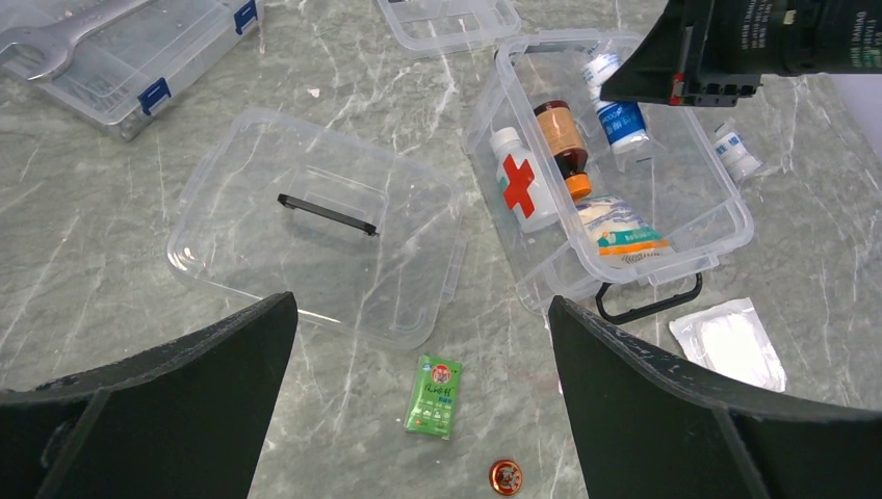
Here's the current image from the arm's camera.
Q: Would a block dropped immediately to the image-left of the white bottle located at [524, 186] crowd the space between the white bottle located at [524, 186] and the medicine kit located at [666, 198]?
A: No.
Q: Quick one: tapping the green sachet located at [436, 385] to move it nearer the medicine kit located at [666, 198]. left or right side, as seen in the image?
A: Left.
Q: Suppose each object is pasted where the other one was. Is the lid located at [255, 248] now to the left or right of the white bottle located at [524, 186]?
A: Right.
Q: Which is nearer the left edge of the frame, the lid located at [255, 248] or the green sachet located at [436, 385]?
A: The lid.
